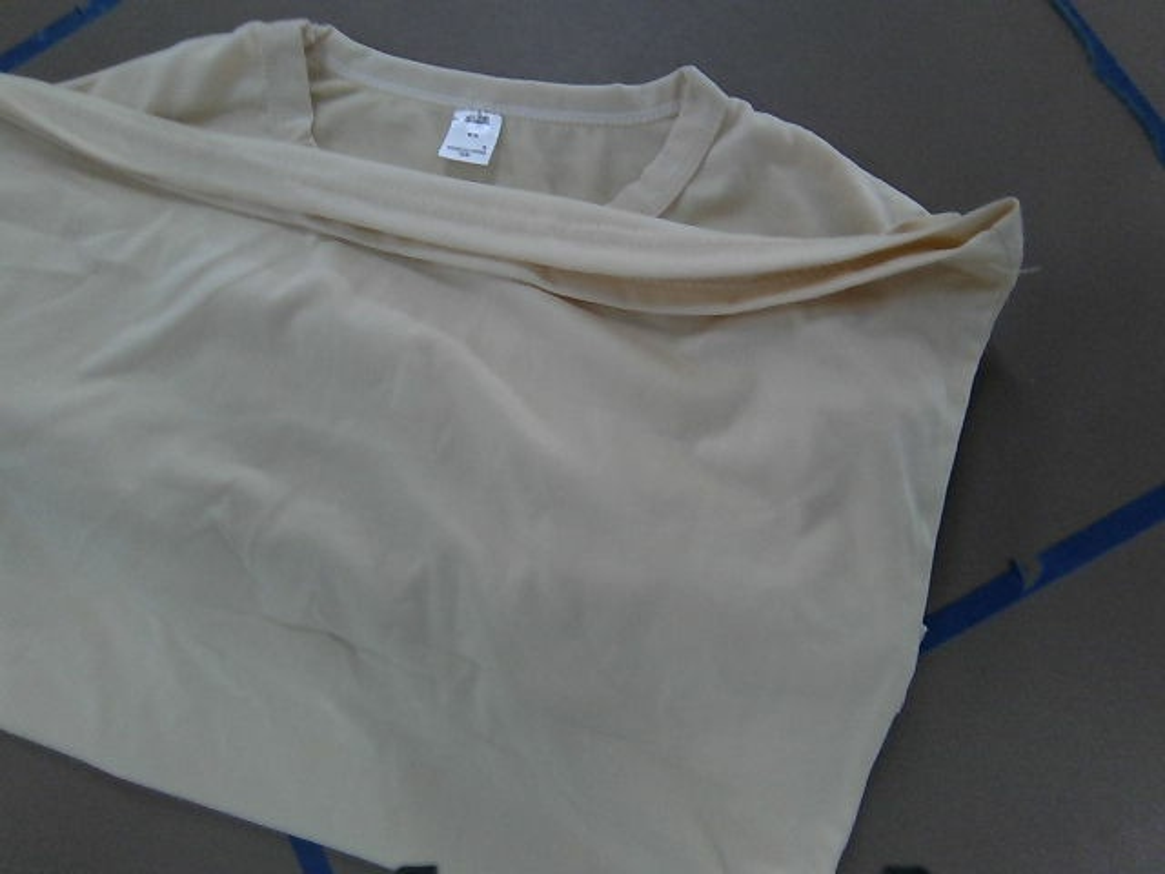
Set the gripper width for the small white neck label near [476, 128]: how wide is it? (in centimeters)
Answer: around 2.0 cm
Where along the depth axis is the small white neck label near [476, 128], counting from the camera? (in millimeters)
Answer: around 340 mm
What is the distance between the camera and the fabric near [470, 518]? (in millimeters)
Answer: around 314 mm
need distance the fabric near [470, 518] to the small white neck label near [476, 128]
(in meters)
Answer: around 0.157 m
